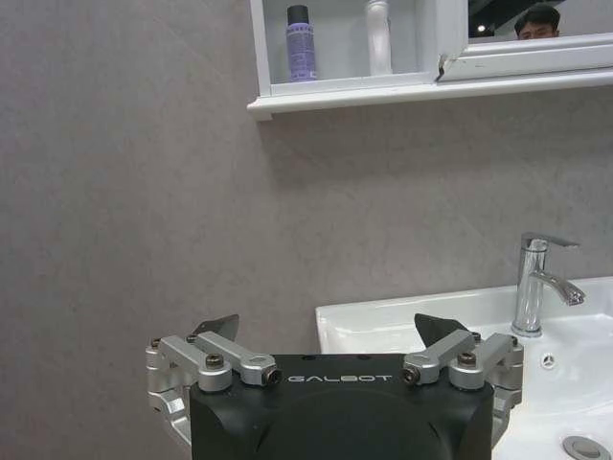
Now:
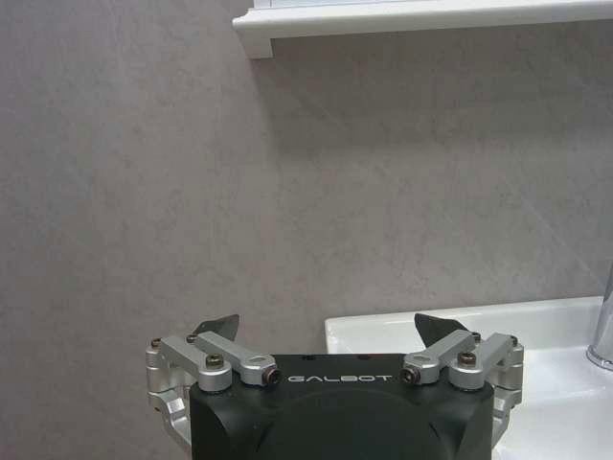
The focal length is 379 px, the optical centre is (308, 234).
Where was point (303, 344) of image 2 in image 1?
[297, 329]
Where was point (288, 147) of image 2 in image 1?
[285, 181]
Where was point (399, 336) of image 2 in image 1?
[371, 318]
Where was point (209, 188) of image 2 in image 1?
[228, 212]
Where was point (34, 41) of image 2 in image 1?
[108, 114]
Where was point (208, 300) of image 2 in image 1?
[227, 295]
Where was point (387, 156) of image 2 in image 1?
[356, 186]
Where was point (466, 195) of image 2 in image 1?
[415, 211]
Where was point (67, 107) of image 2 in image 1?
[128, 157]
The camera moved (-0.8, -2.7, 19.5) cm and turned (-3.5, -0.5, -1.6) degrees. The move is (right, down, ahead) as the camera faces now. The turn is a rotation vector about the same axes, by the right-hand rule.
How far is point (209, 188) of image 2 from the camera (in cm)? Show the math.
Match in image 1: (228, 212)
Lens distortion: small
With the camera's turn undone = (228, 212) rotated by (3.5, 0.5, 1.6) degrees = (232, 187)
Disparity in x = 232 - 209 = 23 px
Pixels from centre = 232 - 308 = -76 px
Depth = (focal length * move right - pixels from centre * move ahead) / disparity = (379 * (-0.8) - (-76) * 19.5) / 23 = (-303.2 - (-1482)) / 23 = 1178.8 / 23 = 51.3 cm
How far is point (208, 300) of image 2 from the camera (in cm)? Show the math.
Match in image 1: (227, 295)
Lens distortion: small
With the camera's turn undone = (227, 295) rotated by (3.5, 0.5, 1.6) degrees = (230, 269)
Disparity in y = 269 - 300 = -31 px
Pixels from centre = 269 - 234 = 35 px
Depth = (focal length * move down - pixels from centre * move ahead) / disparity = (379 * (-2.7) - 35 * 19.5) / (-31) = (-1023.3 - 682.5) / (-31) = -1705.8 / (-31) = 55.0 cm
